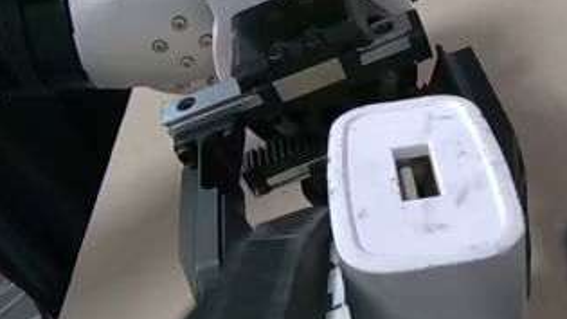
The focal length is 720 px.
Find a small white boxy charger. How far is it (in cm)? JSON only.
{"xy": [429, 236], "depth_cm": 8.9}
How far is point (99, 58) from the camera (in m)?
0.274
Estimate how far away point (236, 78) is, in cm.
19.0
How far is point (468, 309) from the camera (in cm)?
9.1
